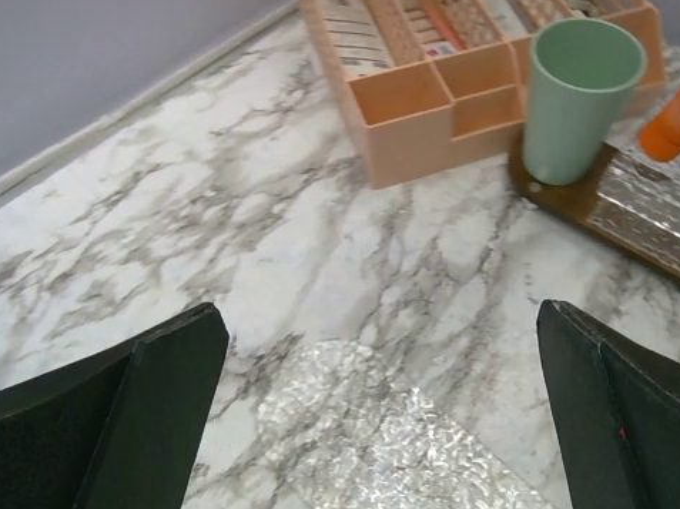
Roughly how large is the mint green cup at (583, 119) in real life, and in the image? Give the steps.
Real size ≈ 13.4 cm
Edge pixels: (579, 178), (591, 19)
Apparent size = √((591 - 579)² + (178 - 19)²) = 159 px
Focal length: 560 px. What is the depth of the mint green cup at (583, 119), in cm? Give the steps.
Depth = focal length × real size / apparent size = 560 × 13.4 / 159 = 47.2 cm
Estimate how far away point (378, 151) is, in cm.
50.7
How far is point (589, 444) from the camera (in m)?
0.112
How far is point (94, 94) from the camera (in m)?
0.603
